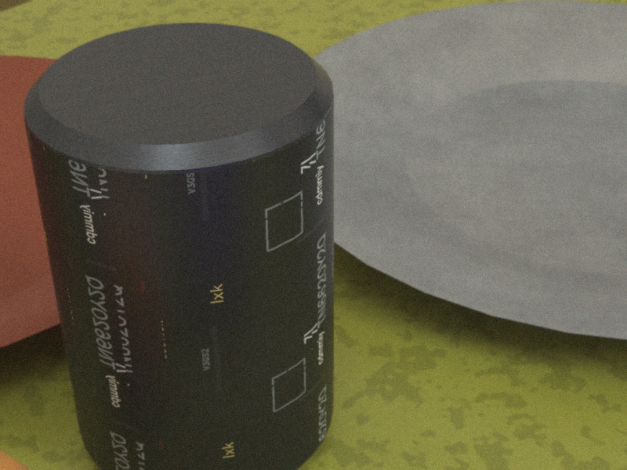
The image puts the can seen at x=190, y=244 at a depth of 24 cm.
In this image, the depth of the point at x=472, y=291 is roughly 34 cm.
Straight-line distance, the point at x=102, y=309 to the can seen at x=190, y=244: 3 cm.
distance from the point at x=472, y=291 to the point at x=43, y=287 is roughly 14 cm
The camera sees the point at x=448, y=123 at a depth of 46 cm.
